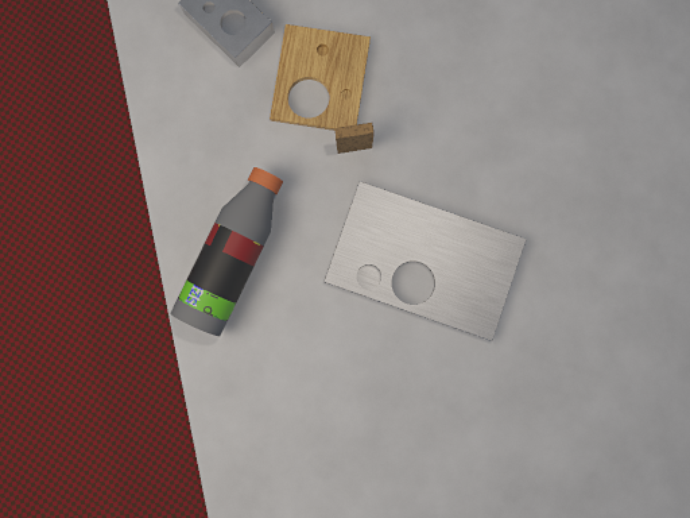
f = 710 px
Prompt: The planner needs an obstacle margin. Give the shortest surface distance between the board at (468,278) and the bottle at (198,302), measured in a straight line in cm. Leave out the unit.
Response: 6.2

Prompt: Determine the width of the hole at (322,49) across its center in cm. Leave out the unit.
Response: 1.2

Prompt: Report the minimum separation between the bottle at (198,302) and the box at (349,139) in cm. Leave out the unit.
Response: 5.8

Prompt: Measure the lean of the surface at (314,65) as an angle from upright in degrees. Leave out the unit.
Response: 90

